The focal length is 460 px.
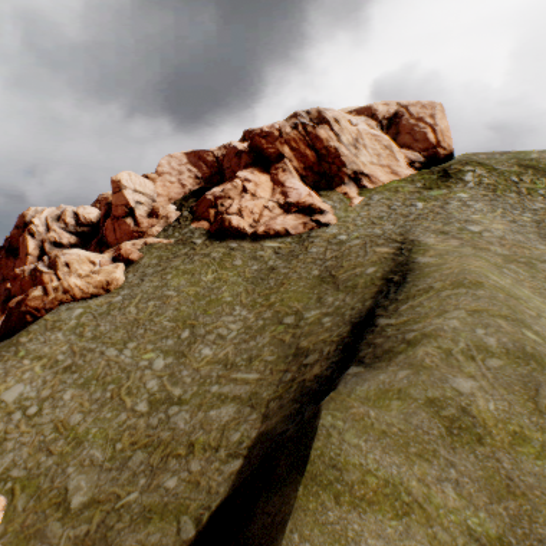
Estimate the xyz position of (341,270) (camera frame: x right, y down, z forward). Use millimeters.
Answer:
(4790, -368, 34955)

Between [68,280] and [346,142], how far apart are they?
114 ft

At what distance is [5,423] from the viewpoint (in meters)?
25.1

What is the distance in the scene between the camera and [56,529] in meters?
18.9

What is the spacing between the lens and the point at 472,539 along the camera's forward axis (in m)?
11.6

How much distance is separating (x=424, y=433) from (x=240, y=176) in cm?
4119

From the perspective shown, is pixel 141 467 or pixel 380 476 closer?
pixel 380 476

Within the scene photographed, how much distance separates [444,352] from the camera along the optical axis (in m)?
17.2

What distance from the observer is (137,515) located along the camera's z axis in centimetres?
1843

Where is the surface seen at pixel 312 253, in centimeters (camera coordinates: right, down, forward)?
(315, -185, 3993)

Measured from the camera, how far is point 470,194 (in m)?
47.0

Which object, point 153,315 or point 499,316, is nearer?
point 499,316

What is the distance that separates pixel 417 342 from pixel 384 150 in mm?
42175

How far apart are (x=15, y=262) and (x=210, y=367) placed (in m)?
40.9

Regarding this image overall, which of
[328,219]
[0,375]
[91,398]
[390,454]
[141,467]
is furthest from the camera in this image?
[328,219]

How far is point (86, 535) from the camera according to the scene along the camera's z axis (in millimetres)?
18195

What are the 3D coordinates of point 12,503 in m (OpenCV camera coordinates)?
(-11.71, 10.19, 20.78)

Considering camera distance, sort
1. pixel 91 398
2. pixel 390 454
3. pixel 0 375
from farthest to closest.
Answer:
pixel 0 375, pixel 91 398, pixel 390 454

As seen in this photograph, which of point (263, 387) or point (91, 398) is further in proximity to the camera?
point (91, 398)

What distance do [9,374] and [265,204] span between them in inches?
1113

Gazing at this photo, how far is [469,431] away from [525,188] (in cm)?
4027

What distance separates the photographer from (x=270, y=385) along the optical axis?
24.2m

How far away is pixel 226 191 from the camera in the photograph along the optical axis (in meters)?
49.5
